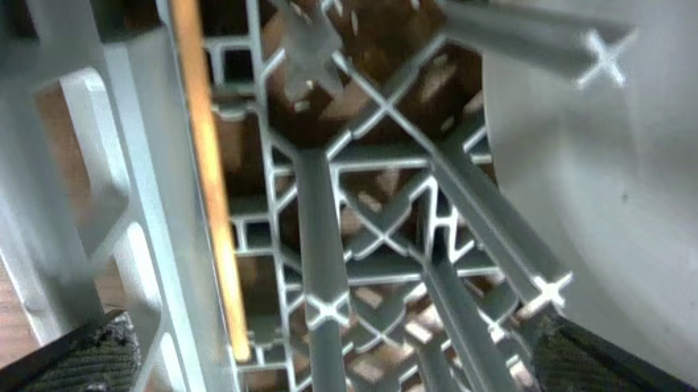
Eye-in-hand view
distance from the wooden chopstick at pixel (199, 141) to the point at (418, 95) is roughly 8.5 cm
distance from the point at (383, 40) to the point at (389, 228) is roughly 7.7 cm
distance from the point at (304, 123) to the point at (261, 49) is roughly 3.2 cm
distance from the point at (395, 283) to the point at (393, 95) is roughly 9.1 cm
